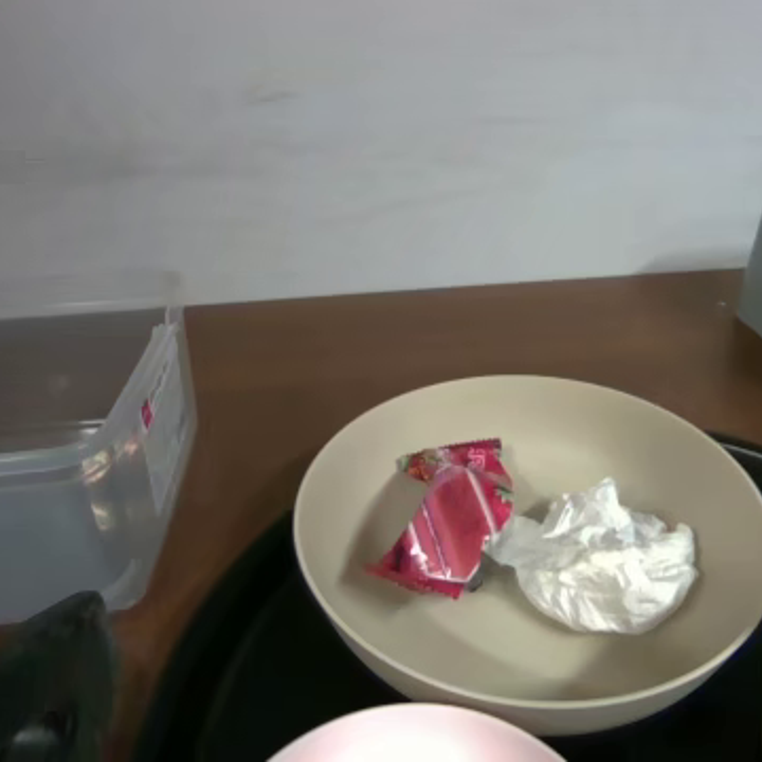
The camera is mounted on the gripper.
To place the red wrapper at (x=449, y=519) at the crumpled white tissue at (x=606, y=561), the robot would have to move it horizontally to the right in the image.
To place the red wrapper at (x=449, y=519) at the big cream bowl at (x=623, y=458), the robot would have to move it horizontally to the right in the image.
